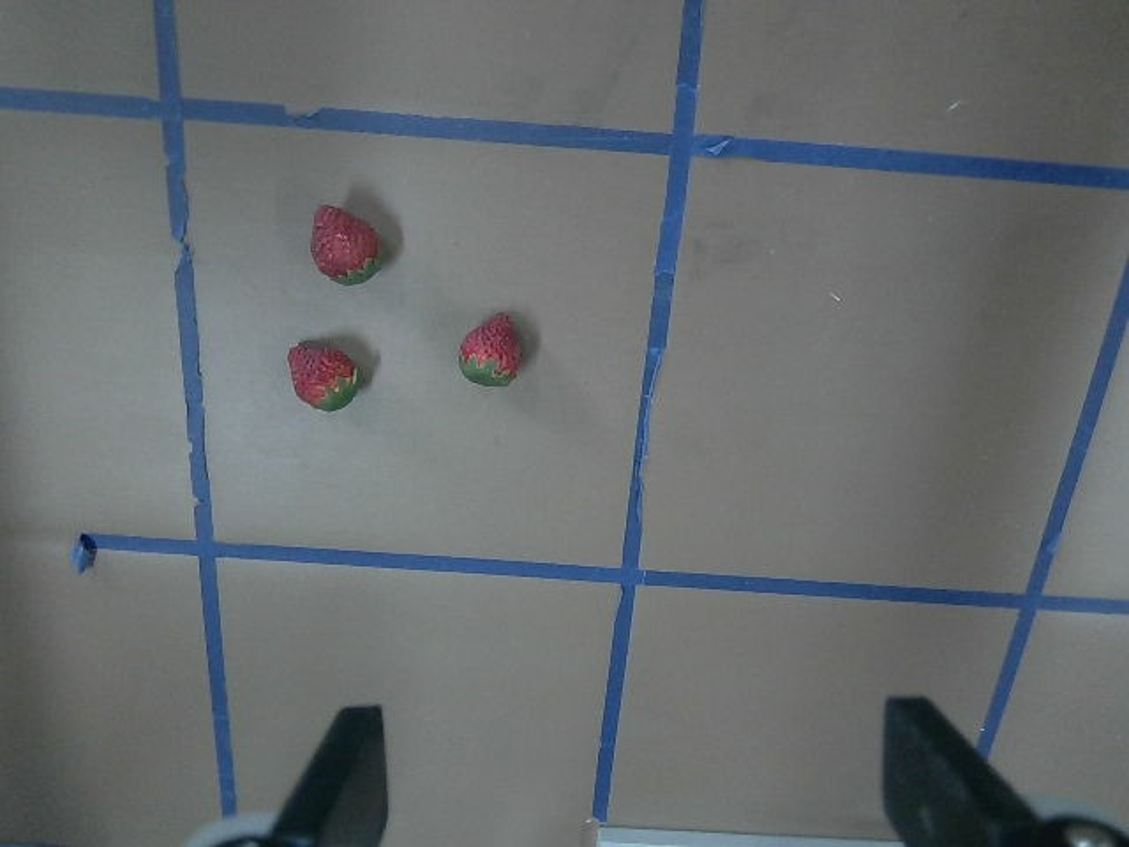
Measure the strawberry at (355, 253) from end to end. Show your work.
True size: about 3.3 cm
Edge pixels: (313, 232), (380, 265)
Size in the image = sqrt((380 - 313)^2 + (265 - 232)^2) = 75 px
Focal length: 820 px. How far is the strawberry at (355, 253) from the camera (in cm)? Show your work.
Distance from the camera = focal length * true size / size in the image = 820 * 3.3 / 75 = 36.1 cm
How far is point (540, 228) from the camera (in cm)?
40.4
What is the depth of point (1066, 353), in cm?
42.4
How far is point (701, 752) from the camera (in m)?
0.513
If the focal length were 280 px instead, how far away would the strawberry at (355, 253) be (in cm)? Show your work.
Distance from the camera = focal length * true size / size in the image = 280 * 3.3 / 75 = 12.3 cm
